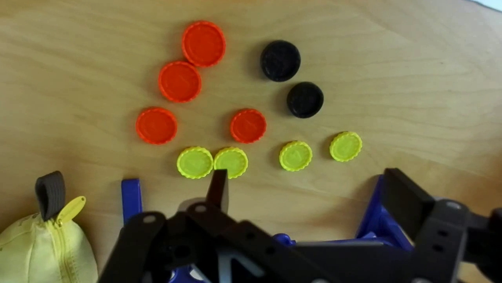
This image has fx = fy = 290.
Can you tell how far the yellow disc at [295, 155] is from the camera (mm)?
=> 277
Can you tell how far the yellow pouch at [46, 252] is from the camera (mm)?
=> 235
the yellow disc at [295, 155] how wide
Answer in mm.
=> 32
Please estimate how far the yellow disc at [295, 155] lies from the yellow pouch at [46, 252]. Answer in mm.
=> 228
